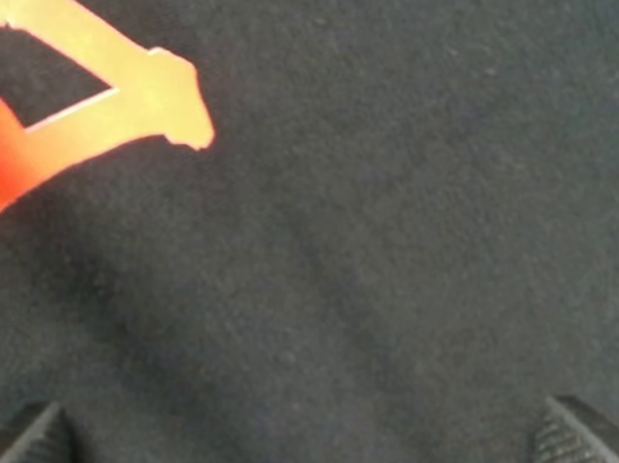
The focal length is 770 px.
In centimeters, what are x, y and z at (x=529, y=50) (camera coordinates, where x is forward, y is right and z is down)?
(11.2, 3.1, -2.6)

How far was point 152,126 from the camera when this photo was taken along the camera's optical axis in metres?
0.110

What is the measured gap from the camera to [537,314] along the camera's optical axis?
11.8 centimetres

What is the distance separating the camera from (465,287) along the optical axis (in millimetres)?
116

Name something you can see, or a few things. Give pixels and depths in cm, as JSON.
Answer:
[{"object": "red character", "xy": [9, 132], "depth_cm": 10.9}]

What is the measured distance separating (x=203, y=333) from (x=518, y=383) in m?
0.048

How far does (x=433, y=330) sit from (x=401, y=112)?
0.033 m

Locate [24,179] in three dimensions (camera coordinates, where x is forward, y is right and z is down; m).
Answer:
(0.110, -0.041, -0.008)

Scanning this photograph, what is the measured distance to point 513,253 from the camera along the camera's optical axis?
11.6 centimetres

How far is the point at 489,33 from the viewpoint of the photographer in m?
0.111

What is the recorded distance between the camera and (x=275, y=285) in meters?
0.114

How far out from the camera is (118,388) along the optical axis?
11.6 cm

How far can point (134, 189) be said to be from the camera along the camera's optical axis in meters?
0.110

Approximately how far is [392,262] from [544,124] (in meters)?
0.029

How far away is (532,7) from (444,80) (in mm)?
16
